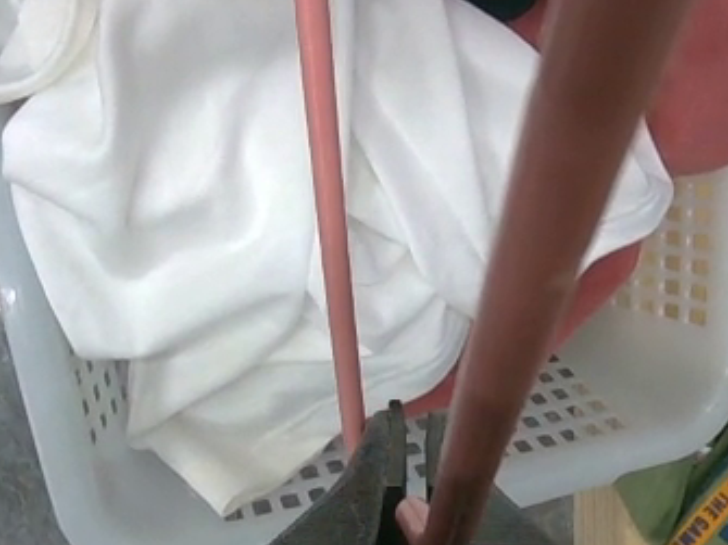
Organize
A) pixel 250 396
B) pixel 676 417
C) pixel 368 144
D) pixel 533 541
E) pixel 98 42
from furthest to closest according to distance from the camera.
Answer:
pixel 676 417
pixel 250 396
pixel 368 144
pixel 98 42
pixel 533 541

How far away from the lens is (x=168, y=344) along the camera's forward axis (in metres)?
0.27

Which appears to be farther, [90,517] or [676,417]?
[676,417]

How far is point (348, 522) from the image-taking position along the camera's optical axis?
0.10 metres

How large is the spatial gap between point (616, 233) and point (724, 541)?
0.19m

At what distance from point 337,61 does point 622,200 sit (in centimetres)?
10.3

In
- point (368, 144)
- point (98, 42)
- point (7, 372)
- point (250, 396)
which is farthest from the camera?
point (7, 372)

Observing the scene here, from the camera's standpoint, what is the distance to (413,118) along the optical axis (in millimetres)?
247

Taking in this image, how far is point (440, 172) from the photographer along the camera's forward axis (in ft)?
0.82

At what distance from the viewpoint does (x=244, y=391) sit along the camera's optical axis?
0.30m

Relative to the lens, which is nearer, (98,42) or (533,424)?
(98,42)

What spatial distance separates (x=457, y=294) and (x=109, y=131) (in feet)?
0.37

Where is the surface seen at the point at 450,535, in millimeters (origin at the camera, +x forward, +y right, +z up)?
(80, 8, -25)

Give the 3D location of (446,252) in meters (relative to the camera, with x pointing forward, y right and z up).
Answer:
(0.259, 0.026, 0.006)

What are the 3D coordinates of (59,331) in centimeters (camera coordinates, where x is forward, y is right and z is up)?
(26.7, -9.3, -1.8)

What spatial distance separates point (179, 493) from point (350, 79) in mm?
157

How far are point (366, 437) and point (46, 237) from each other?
0.15m

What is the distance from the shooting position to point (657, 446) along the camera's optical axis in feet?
1.08

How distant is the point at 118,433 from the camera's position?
0.30m

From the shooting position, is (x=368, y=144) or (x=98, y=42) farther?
(x=368, y=144)

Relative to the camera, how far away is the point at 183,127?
23.5cm

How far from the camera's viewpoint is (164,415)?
30.2 centimetres

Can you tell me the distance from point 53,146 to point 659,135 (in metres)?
0.18
